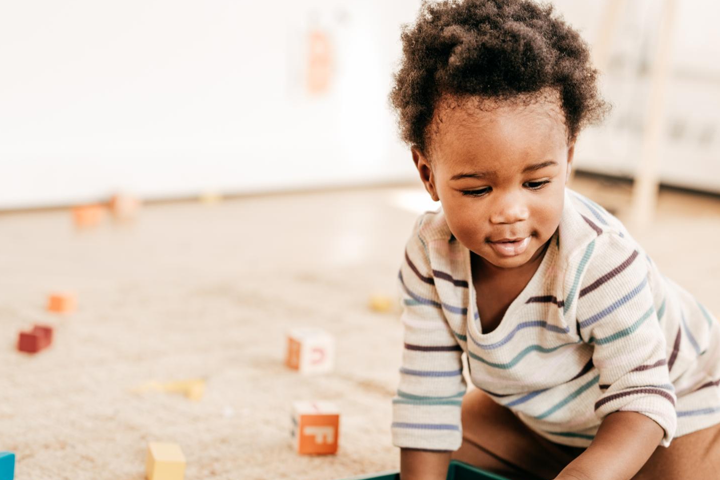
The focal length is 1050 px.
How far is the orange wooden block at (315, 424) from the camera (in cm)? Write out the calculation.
Opposite edges: (315, 401), (315, 455)
True span ≈ 5.8 cm
Span in pixels = 455 - 401 = 54 px
Distance from the camera = focal length · true span / span in pixels = 1050 · 5.8 / 54 = 112.8 cm
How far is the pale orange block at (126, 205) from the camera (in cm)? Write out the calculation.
Opposite edges: (108, 205), (141, 205)
True span ≈ 7.8 cm
Span in pixels = 141 - 108 = 33 px
Distance from the camera = focal length · true span / span in pixels = 1050 · 7.8 / 33 = 248.2 cm
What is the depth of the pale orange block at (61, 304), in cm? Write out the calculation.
Opposite edges: (47, 303), (75, 302)
True span ≈ 4.4 cm
Span in pixels = √((75 - 47)² + (303 - 302)²) = 28 px
Distance from the camera = focal length · true span / span in pixels = 1050 · 4.4 / 28 = 165.0 cm
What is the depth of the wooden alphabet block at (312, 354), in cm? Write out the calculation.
Opposite edges: (286, 351), (334, 351)
True span ≈ 6.5 cm
Span in pixels = 334 - 286 = 48 px
Distance from the camera = focal length · true span / span in pixels = 1050 · 6.5 / 48 = 142.2 cm
